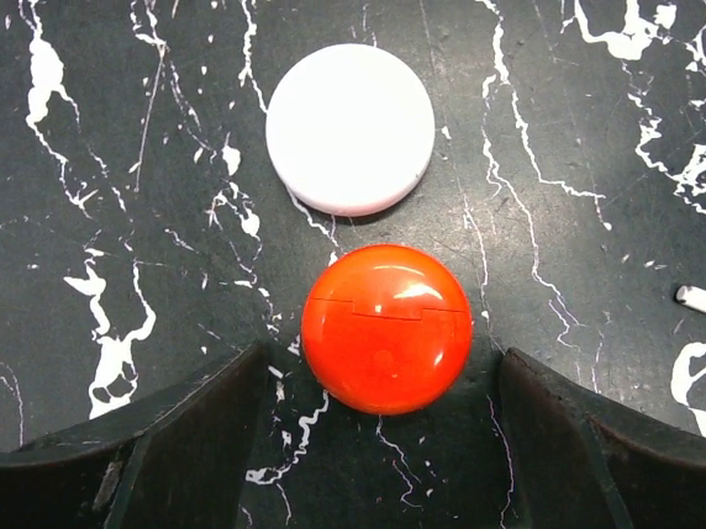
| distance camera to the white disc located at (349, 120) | 14 cm |
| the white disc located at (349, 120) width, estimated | 5 cm |
